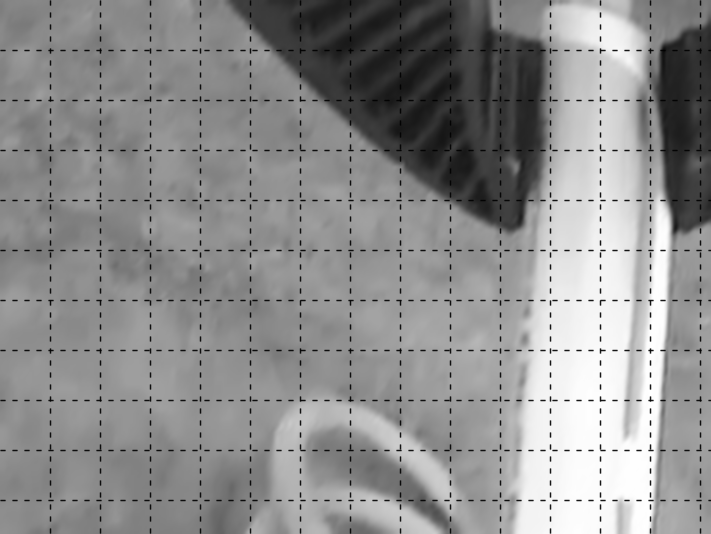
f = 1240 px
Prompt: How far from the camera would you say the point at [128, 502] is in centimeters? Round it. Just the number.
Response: 22

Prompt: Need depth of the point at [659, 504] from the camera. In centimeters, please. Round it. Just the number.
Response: 21

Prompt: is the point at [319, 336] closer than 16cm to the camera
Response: nope

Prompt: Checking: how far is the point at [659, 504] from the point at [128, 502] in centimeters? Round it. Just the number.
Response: 9

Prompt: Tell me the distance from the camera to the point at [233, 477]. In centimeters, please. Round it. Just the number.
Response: 22

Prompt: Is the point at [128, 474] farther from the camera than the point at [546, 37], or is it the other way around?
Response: point at [128, 474]

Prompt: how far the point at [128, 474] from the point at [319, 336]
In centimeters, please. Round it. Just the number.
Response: 4

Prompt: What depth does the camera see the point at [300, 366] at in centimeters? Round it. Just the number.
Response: 23

